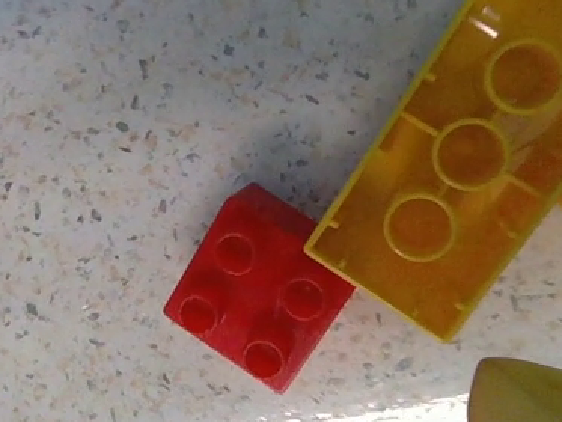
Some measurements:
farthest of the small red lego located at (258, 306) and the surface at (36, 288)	the surface at (36, 288)
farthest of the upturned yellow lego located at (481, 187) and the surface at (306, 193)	the surface at (306, 193)
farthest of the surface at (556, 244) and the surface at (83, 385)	the surface at (83, 385)
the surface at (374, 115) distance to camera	0.131m
